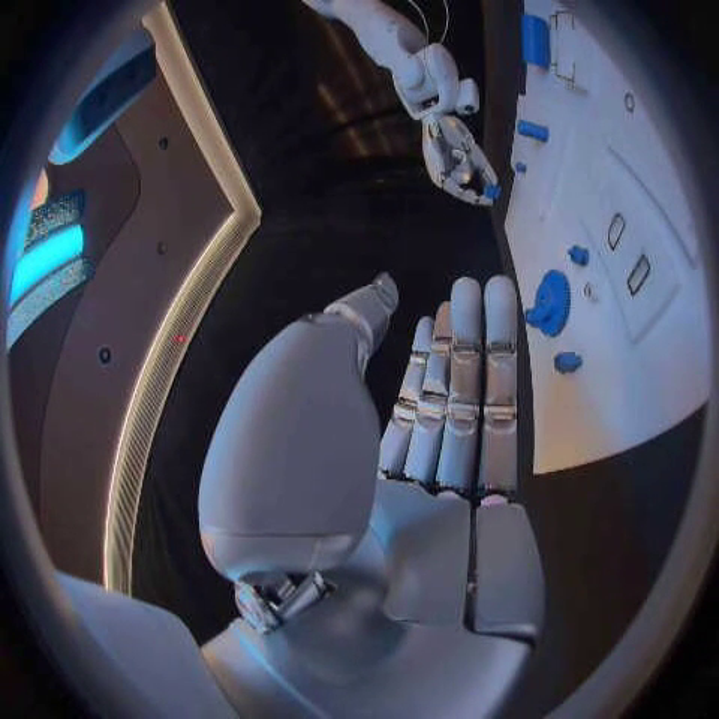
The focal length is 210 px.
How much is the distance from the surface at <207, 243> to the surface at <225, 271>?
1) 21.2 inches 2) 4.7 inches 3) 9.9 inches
3
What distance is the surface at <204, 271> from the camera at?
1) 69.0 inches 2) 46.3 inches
2
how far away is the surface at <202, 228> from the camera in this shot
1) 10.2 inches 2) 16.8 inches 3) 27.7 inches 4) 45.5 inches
4
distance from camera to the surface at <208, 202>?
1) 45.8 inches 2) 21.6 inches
1
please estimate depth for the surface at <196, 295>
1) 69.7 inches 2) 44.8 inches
2
